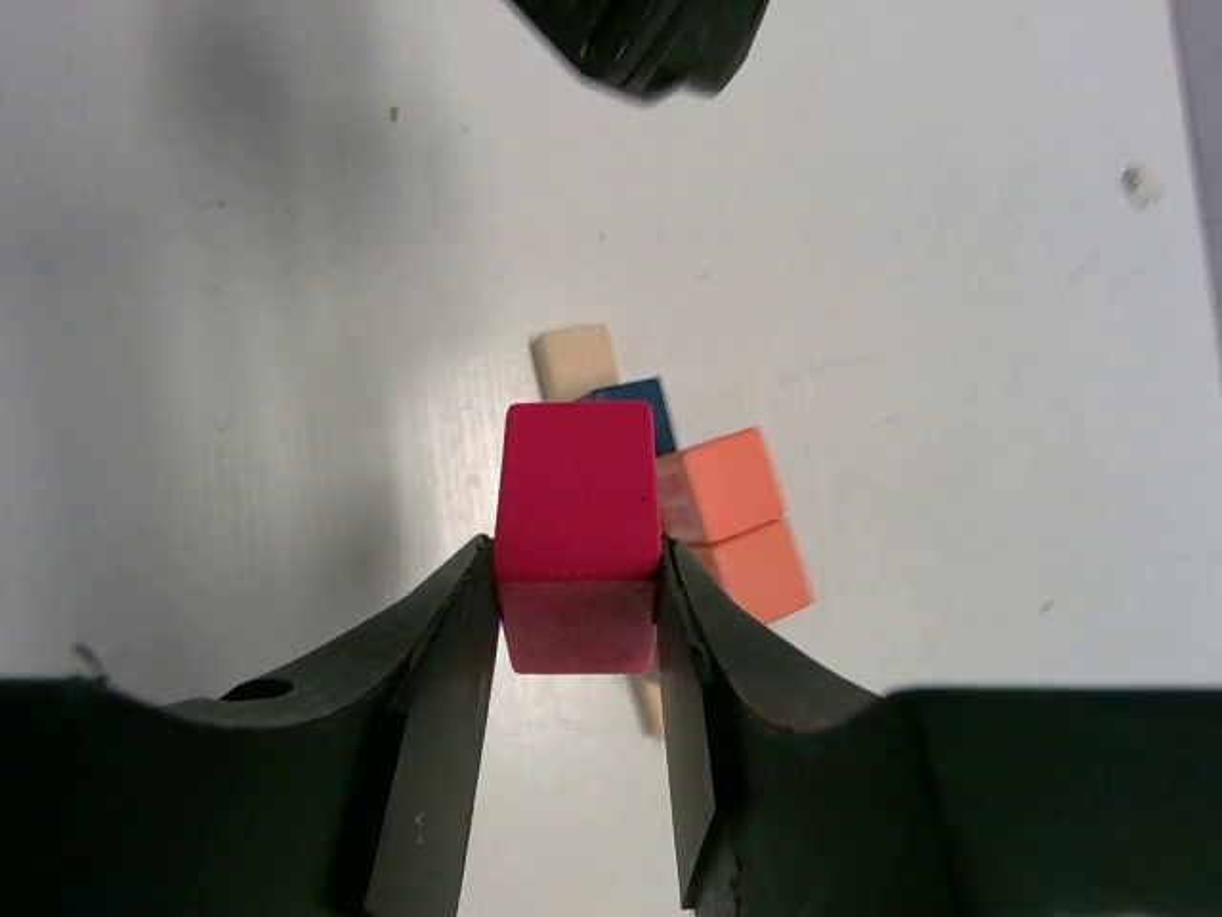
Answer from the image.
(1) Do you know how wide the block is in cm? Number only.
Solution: 2.9
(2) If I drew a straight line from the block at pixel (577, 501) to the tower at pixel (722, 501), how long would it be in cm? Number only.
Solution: 10.7
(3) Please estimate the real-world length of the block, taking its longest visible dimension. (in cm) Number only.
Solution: 5.6
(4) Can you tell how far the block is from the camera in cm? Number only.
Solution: 13.6
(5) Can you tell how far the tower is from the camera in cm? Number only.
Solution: 23.5
